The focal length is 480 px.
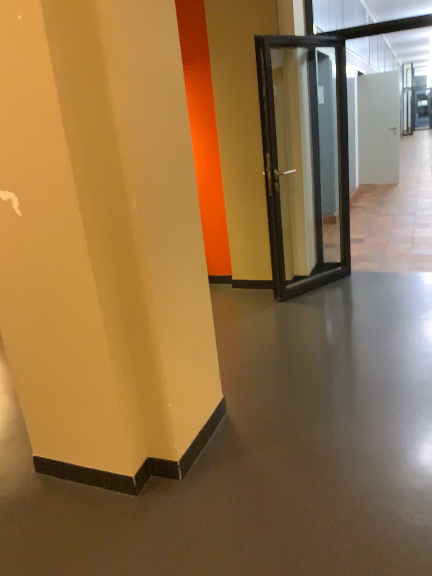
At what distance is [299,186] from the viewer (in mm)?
4184

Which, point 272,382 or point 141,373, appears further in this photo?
point 272,382

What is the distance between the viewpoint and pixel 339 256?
14.5 feet

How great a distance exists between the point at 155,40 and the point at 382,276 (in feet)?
10.4

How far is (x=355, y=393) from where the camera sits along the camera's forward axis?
2559mm

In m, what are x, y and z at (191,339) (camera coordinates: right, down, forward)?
(-0.11, 0.26, 2.19)

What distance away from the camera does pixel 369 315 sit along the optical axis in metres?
3.55

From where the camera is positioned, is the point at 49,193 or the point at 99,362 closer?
the point at 49,193

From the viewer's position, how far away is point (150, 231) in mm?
1851

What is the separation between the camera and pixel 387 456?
6.78 feet

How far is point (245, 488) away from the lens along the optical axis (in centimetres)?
198

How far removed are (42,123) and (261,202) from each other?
8.80 ft

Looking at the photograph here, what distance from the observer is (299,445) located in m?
2.21

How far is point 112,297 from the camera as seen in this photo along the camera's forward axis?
6.09ft

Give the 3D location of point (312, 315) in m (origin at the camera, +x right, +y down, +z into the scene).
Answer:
(0.74, 0.25, 3.66)

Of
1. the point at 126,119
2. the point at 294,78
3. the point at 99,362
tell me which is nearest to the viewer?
the point at 126,119

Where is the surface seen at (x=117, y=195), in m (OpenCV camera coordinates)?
(-0.36, -0.31, 1.76)

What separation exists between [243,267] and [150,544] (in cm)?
292

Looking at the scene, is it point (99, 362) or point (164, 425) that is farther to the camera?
point (164, 425)

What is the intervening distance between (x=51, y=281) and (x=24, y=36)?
2.74 feet

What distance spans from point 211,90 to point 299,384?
2.57m

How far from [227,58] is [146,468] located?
316cm

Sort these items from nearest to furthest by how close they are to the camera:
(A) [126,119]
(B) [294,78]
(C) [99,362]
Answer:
(A) [126,119], (C) [99,362], (B) [294,78]
